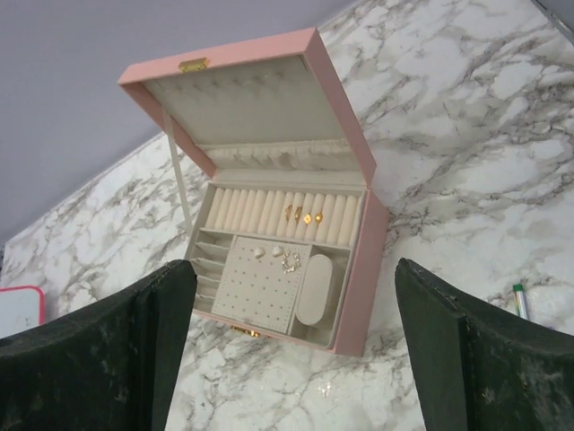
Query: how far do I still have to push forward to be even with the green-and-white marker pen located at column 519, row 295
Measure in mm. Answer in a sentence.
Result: The remaining forward travel before the fingers are even with the green-and-white marker pen located at column 519, row 295 is 102mm.
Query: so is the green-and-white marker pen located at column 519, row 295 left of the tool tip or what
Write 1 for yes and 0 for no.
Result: 0
